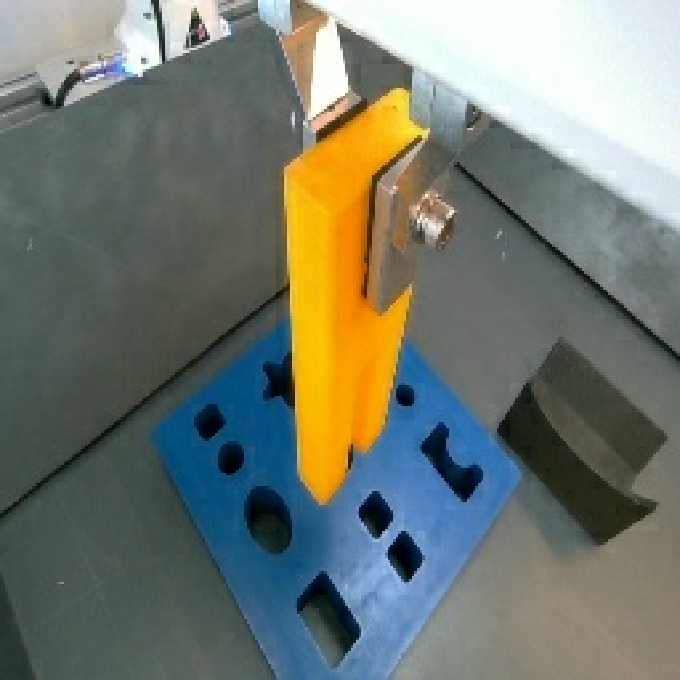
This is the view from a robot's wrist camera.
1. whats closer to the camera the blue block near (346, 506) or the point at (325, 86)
point at (325, 86)
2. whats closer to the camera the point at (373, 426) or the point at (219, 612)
point at (373, 426)
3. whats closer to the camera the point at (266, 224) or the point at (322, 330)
point at (322, 330)
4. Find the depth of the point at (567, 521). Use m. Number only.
0.394
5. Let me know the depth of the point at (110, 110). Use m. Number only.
0.351
